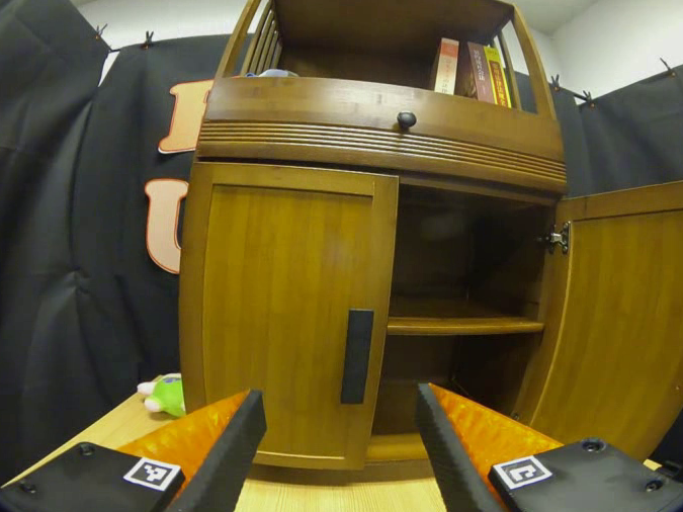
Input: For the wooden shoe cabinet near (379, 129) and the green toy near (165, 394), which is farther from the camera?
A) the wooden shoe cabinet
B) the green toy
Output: B)
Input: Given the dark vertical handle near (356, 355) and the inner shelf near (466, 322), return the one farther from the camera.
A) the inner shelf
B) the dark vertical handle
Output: A)
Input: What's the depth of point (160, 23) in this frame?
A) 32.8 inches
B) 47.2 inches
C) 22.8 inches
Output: A)
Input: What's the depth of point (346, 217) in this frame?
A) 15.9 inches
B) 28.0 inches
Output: A)
